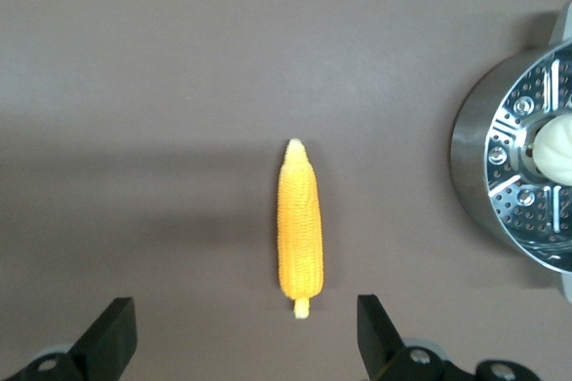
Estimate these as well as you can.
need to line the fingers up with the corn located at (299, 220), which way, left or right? right
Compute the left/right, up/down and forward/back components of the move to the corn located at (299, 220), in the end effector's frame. right 1.7 inches, down 1.2 inches, forward 9.7 inches
